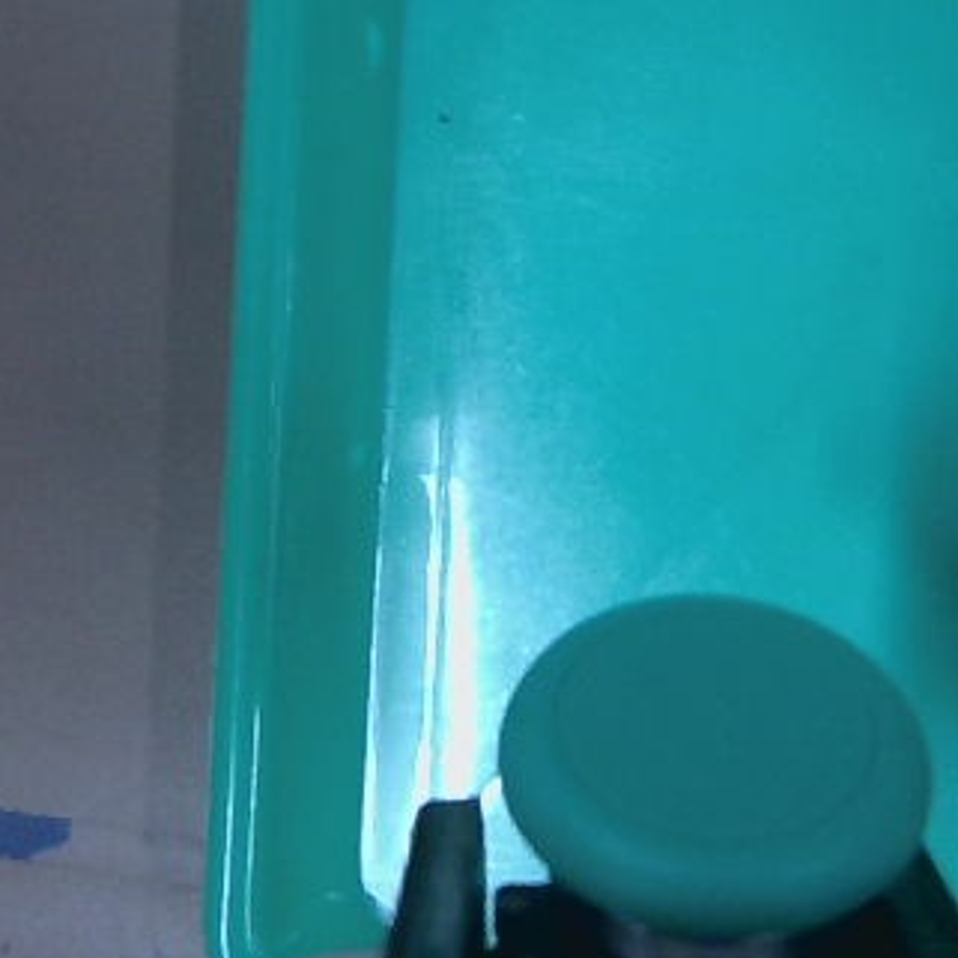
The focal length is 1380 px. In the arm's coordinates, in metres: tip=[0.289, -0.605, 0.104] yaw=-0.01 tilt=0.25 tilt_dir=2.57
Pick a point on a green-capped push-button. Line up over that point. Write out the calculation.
Green-capped push-button: pixel (711, 762)
Where the gripper would land: (660, 891)
Gap right in the picture ≈ 0.010 m
Gap up in the picture ≈ 0.021 m
Picture right, in the arm's axes = (cos(yaw), sin(yaw)) = (cos(-0.01), sin(-0.01)) = (1.000, -0.010)
Picture up, in the arm's axes = (-sin(yaw), cos(yaw)) = (0.010, 1.000)
Move = gap right × picture right + gap up × picture up = 0.010 × (1.000, -0.010) + 0.021 × (0.010, 1.000) = (0.010, 0.021) m
Goal = tip + move = (0.289, -0.605) + (0.010, 0.021) = (0.299, -0.584) m
Distance to move = √(0.010² + 0.021²) = 0.023 m
Lined up before the move (within 0.02 m)? 0.023 ≥ 0.02, so no
